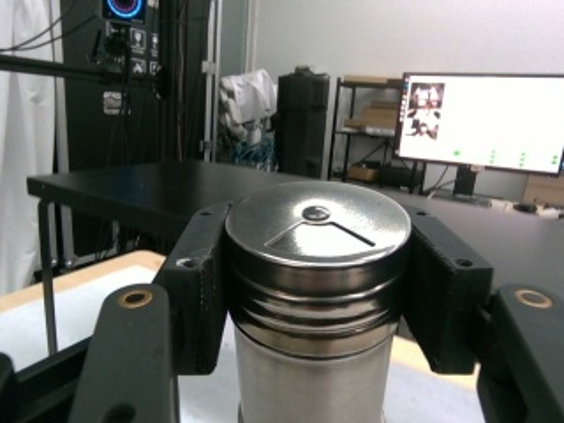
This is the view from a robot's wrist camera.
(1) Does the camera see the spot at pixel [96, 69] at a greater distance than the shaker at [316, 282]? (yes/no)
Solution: yes
